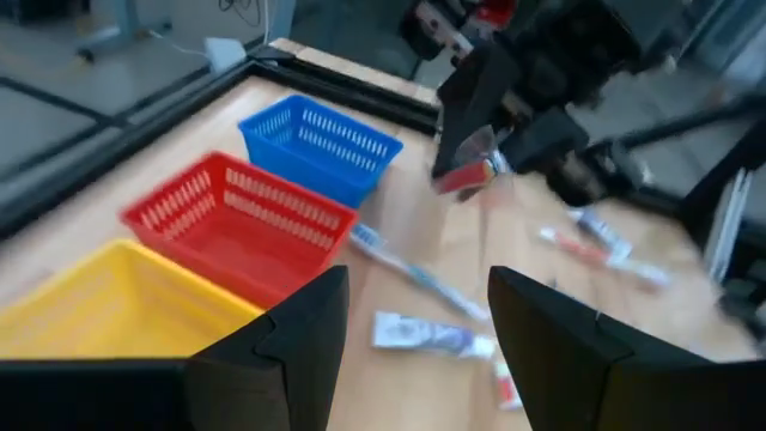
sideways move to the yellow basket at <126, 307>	200 millimeters left
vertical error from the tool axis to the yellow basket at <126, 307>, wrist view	100 millimeters down
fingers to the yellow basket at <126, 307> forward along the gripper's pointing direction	143 millimeters
